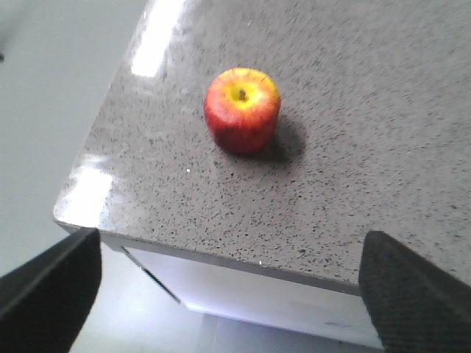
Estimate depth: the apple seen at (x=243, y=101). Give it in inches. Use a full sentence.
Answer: From the viewpoint of this photo, the apple seen at (x=243, y=101) is 12.0 in away.
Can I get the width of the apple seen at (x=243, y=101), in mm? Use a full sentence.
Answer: To grasp the apple seen at (x=243, y=101), the gripper must open about 64 mm.
